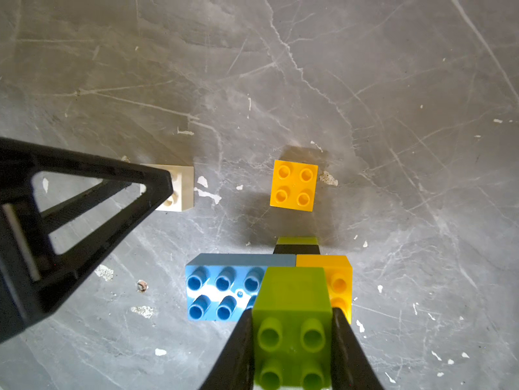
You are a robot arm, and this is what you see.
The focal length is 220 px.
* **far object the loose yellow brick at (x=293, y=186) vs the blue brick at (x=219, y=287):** the loose yellow brick
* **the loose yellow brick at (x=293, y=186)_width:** 3 cm
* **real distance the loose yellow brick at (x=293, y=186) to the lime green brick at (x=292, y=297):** 7 cm
